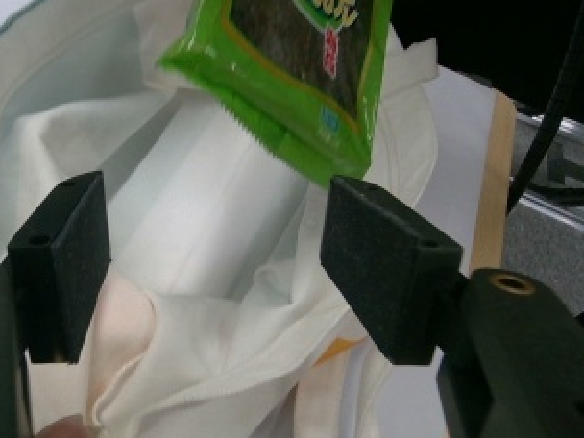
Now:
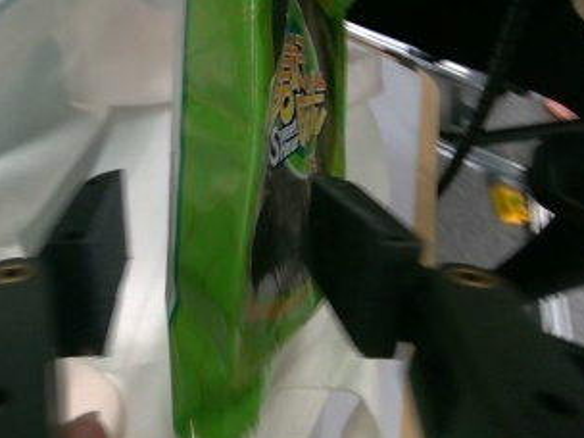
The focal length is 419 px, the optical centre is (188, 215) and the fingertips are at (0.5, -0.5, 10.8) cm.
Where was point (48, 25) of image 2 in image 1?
out of view
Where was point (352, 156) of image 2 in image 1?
[390, 137]
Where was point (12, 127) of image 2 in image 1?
[93, 84]
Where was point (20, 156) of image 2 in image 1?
[96, 104]
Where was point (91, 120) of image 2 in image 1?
[160, 96]
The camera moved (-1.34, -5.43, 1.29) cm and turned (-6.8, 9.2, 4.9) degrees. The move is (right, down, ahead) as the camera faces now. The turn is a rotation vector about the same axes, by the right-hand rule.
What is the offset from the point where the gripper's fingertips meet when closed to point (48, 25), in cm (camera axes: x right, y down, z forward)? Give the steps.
Same point in image 1: out of view, so can't triangulate
Depth by eye ~ 20.0 cm
Right of the camera = (x - centre x) * depth / focal length = (48 - 188) * 20.0 / 419 = -6.7 cm
Down from the camera = (y - centre y) * depth / focal length = (25 - 215) * 20.0 / 419 = -9.1 cm
From the fingertips = (right, down, depth) - fingertips = (-6.7, -9.1, 20.0) - (0.5, -0.5, 10.8) = (-7.2, -8.6, 9.2) cm
Would closing now pinch that exact spot? no
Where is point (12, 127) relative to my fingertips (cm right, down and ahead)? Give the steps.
Same point in image 1: (93, 84)
Lens distortion: small
Corrected for the turn = (93, 84) rotated by (6.8, -9.2, -4.9) degrees = (-2, 31)
Shift in y = 31 - 127 = -96 px
Pixels from centre = 31 - 215 = -184 px
Depth = (focal length * move down - pixels from centre * move ahead) / shift = (419 * (-5.43) - (-184) * 1.29) / (-96) = (-2275.17 - (-237.36)) / (-96) = -2037.81 / (-96) = 21.2 cm
Right of the camera = (x - centre x) * depth / focal length = (12 - 188) * 21.2 / 419 = -8.9 cm
Down from the camera = (y - centre y) * depth / focal length = (127 - 215) * 21.2 / 419 = -4.5 cm
From the fingertips = (right, down, depth) - fingertips = (-8.9, -4.5, 21.2) - (0.5, -0.5, 10.8) = (-9.4, -4.0, 10.4) cm
Would closing now pinch that exact spot? no
